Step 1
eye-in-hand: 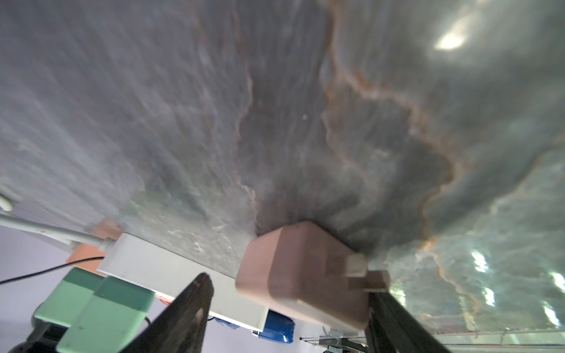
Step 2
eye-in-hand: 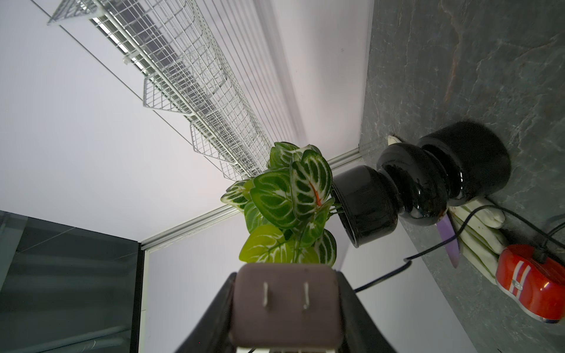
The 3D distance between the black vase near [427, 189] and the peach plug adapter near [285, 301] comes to 213 millimetres.
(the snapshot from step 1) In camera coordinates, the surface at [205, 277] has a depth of 90 millimetres.
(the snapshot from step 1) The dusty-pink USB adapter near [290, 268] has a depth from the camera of 69 millimetres.
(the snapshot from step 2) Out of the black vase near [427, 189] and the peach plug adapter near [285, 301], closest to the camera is the peach plug adapter.
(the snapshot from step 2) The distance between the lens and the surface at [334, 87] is 487 millimetres.
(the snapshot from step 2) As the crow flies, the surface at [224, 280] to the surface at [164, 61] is 646 millimetres.
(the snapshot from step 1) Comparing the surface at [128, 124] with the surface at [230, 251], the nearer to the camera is the surface at [128, 124].
